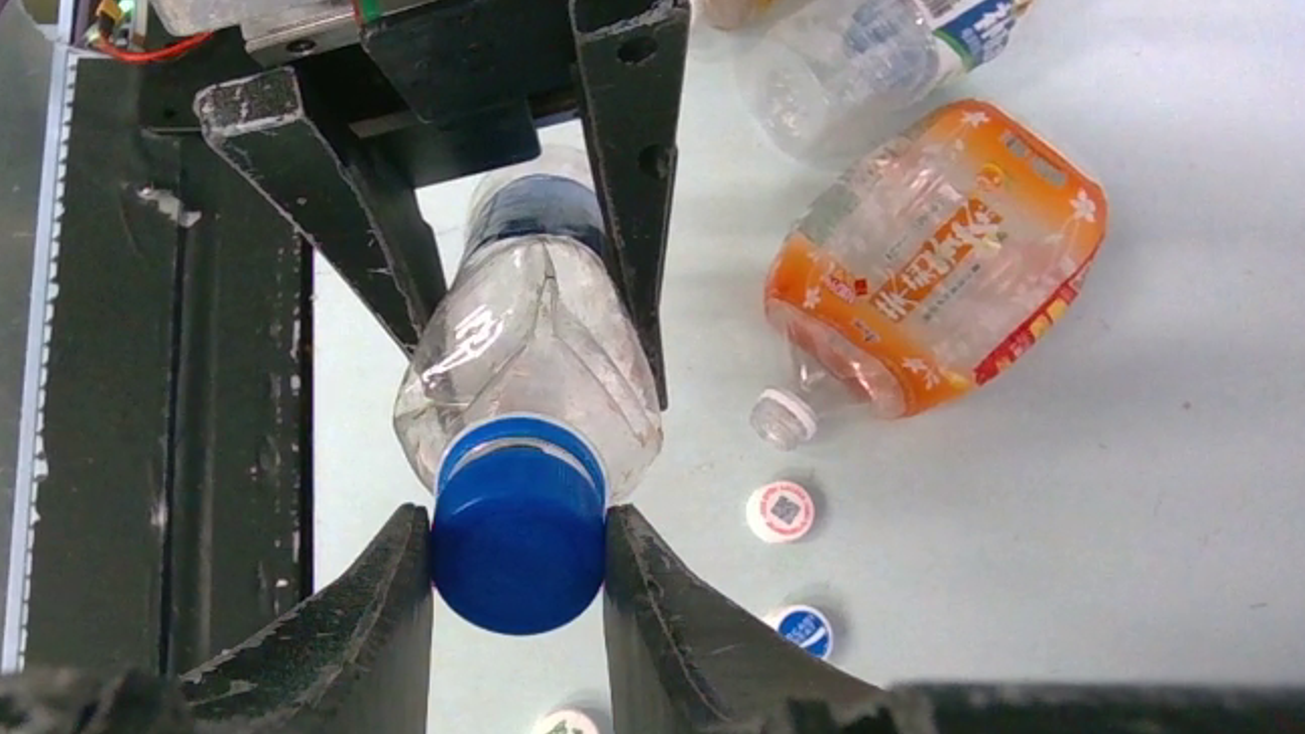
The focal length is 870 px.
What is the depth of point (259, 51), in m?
0.170
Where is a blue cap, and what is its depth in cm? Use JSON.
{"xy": [519, 557], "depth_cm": 13.7}
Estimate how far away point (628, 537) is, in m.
0.124
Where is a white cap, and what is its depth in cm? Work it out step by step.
Location: (783, 511)
Edge pixels: (745, 512), (815, 512)
Apparent span = 815 − 745 = 70 px
True span ≈ 3.4 cm
Depth = focal length × true span ÷ apparent span = 870 × 3.4 ÷ 70 = 42.3 cm
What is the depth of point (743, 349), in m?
0.441
